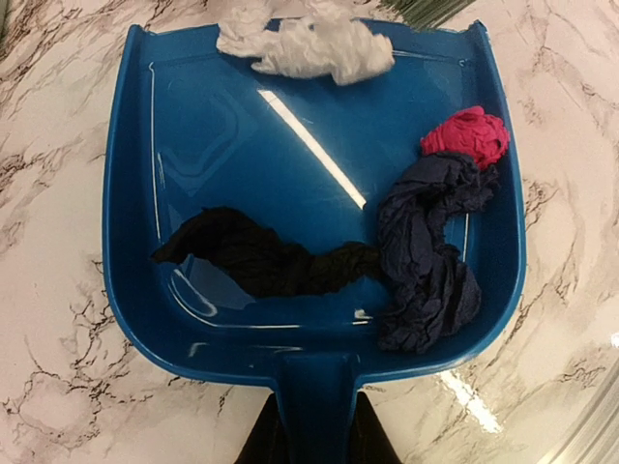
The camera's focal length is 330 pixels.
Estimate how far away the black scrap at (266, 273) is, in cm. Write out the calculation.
Physical span ≈ 1.7 cm
Edge pixels: (260, 298), (277, 235)
Span in pixels = √((277 - 260)² + (298 - 235)²) = 65 px
Depth = focal length · physical span / span in pixels = 330 · 1.7 / 65 = 8.6 cm
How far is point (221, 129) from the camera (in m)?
0.096
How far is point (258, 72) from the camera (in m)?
0.095
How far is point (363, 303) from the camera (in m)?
0.095
